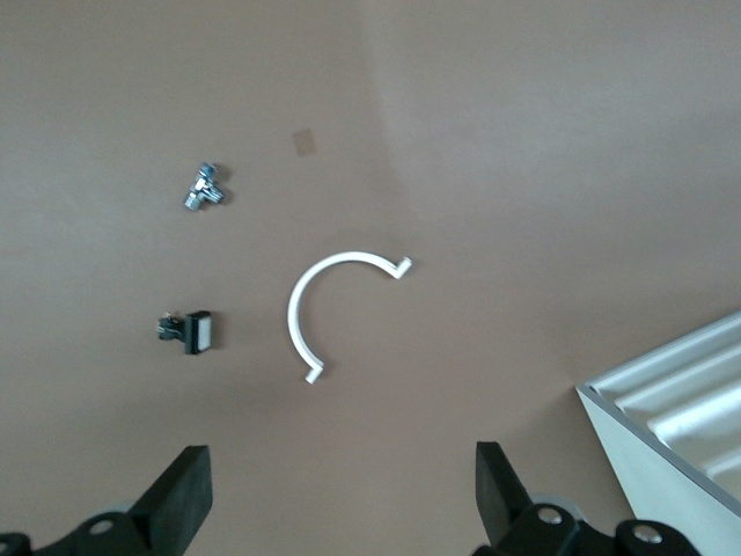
fingertip centering move for the white curved clip at [397, 271]: right by 0.04 m, then up by 0.04 m
the white curved clip at [397, 271] distance along gripper axis: 0.39 m
